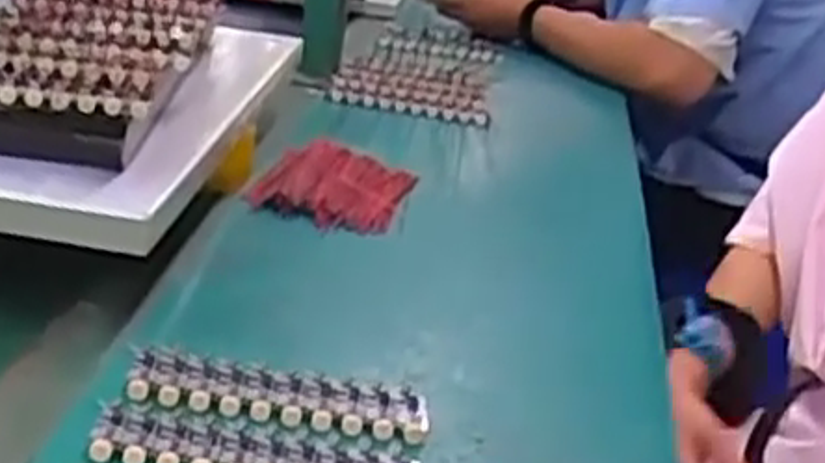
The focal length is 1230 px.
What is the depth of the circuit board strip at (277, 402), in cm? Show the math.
Opposite edges: (128, 372), (429, 421)
True span ~ 15.9 cm
Span in the image = sqrt((429 - 128)**2 + (421 - 372)**2) = 305 px
Depth = focal length * true span / span in the image = 1230 * 15.9 / 305 = 64.1 cm
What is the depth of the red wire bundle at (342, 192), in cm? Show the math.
Opposite edges: (244, 197), (417, 179)
True span ~ 13.4 cm
Span in the image = sqrt((417 - 244)**2 + (197 - 179)**2) = 174 px
Depth = focal length * true span / span in the image = 1230 * 13.4 / 174 = 94.7 cm
